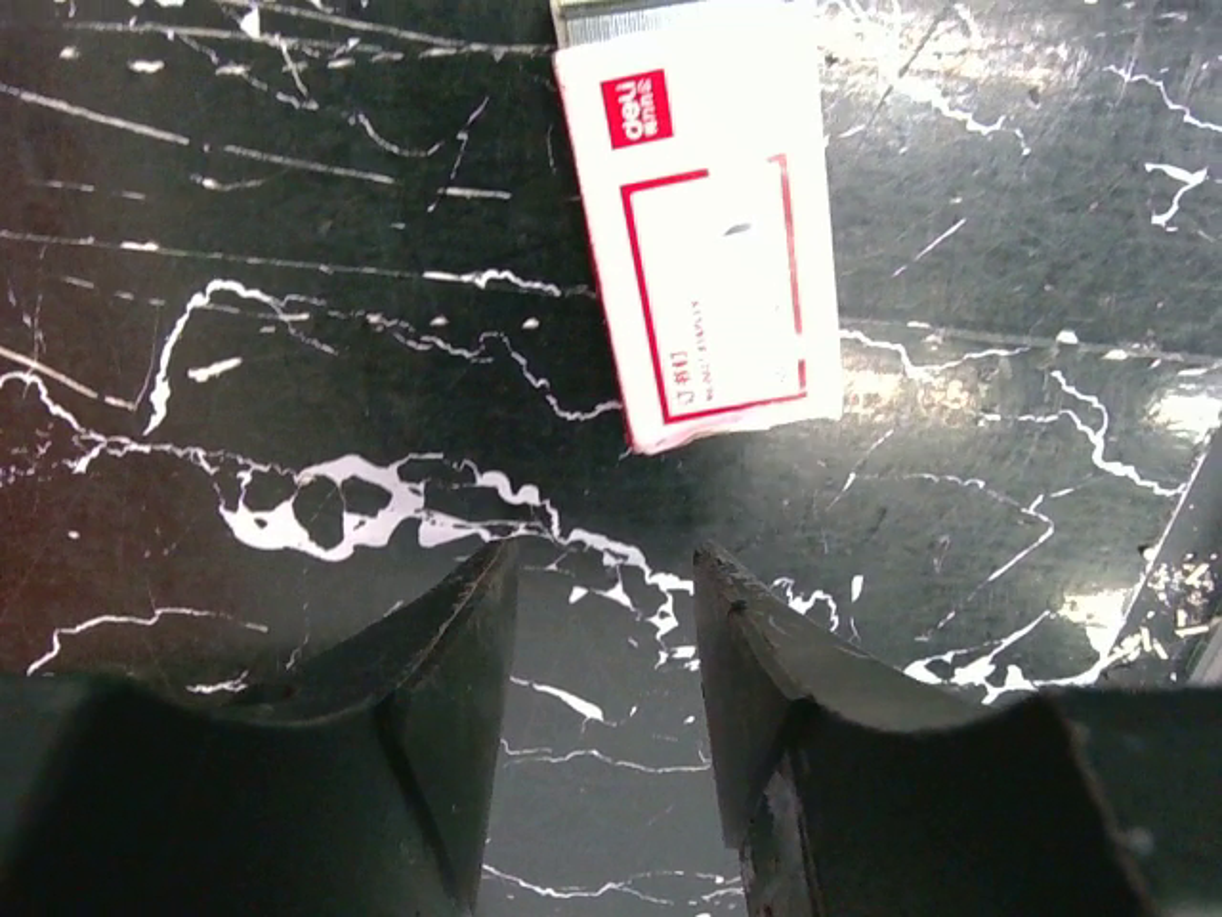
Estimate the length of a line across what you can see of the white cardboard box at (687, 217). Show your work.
Actual size ~ 3.9 cm
Opposite edges: (587, 228), (830, 202)
Apparent size = sqrt((830 - 587)**2 + (228 - 202)**2) = 244 px
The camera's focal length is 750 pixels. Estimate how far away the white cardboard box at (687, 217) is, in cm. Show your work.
Depth = focal length * actual size / apparent size = 750 * 3.9 / 244 = 12.0 cm
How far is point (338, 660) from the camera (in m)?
0.086
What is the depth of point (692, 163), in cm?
11.7
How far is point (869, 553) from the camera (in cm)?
16.1
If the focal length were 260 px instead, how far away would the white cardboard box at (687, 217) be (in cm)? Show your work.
Depth = focal length * actual size / apparent size = 260 * 3.9 / 244 = 4.2 cm
